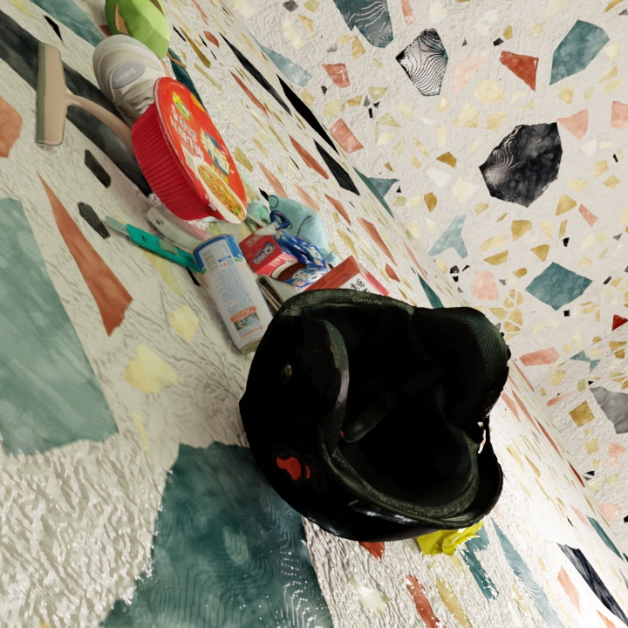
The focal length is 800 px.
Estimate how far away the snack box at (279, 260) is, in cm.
123.9
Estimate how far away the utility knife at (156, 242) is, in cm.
89.1
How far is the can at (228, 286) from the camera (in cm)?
92.6
